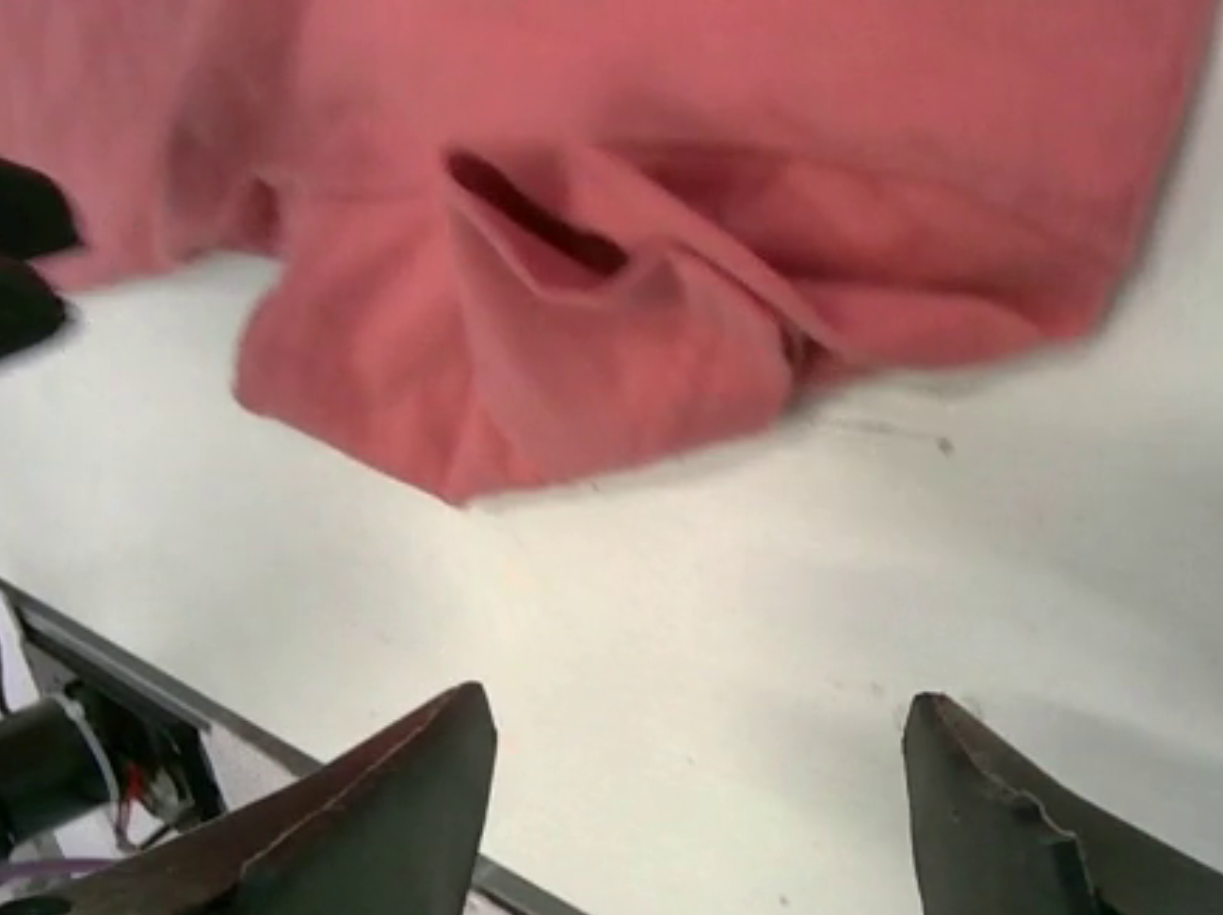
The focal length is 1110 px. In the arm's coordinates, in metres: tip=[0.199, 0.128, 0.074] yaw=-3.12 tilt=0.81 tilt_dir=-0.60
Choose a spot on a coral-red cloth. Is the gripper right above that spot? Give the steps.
Coral-red cloth: at (603, 170)
Spot straight below the gripper: (929, 577)
Gap right in the picture ~ -0.040 m
Gap up in the picture ~ 0.065 m
Picture right, in the arm's axes = (cos(yaw), sin(yaw)) = (cos(-3.12), sin(-3.12)) = (-1.000, -0.022)
Picture up, in the arm's axes = (-sin(yaw), cos(yaw)) = (0.022, -1.000)
Move = gap right * picture right + gap up * picture up = -0.040 * (-1.000, -0.022) + 0.065 * (0.022, -1.000) = (0.041, -0.064) m
New position = tip + move = (0.199, 0.128) + (0.041, -0.064) = (0.240, 0.064) m
Distance to move = sqrt(0.041**2 + (-0.064)**2) = 0.076 m
Lined up (within 0.02 m)? 0.076 >= 0.02, so no
